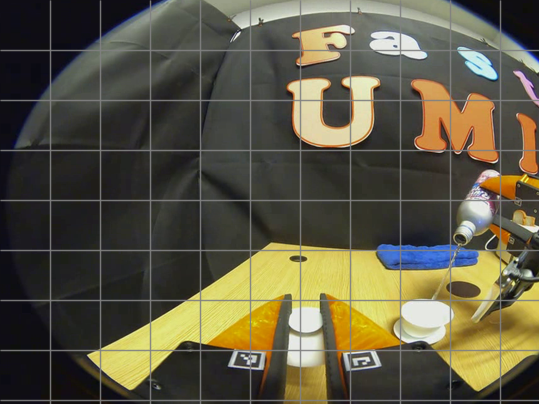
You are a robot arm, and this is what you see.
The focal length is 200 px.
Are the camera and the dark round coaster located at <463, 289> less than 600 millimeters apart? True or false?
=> true
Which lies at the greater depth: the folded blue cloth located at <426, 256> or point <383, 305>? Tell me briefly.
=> It's the folded blue cloth located at <426, 256>.
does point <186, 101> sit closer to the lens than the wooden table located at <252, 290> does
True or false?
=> false
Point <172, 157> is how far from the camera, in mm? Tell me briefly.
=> The camera is 591 millimeters from point <172, 157>.
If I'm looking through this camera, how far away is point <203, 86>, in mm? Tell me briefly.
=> Its depth is about 637 millimeters.
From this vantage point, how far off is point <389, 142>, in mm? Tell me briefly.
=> About 551 millimeters.
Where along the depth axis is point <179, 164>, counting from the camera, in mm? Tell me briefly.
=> Maybe 623 millimeters.
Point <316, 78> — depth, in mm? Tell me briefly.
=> About 596 millimeters from the camera.
